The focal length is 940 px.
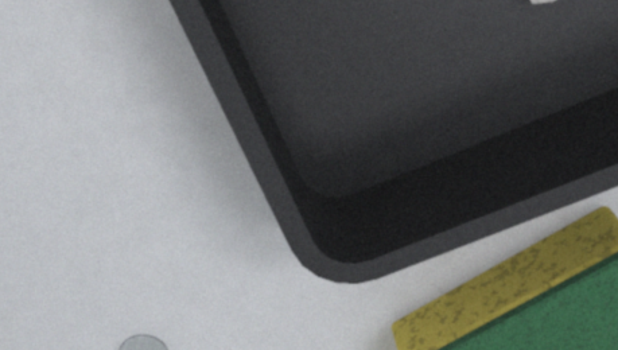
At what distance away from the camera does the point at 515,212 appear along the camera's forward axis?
0.30 metres

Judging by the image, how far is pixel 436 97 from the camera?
1.106ft

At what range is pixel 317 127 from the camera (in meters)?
0.34

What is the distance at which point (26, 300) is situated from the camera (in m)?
0.36

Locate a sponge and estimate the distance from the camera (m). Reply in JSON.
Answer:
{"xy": [547, 343], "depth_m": 0.345}

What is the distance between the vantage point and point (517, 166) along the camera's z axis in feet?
1.05

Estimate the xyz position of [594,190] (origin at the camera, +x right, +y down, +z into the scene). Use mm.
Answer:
(89, 5, 302)

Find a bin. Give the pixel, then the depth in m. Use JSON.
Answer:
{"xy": [447, 57], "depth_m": 0.331}

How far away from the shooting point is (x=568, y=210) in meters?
0.36

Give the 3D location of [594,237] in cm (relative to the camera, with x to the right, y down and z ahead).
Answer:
(10.4, 2.3, 35.0)

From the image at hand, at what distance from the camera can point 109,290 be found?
36.3cm

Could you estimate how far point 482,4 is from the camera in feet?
1.06
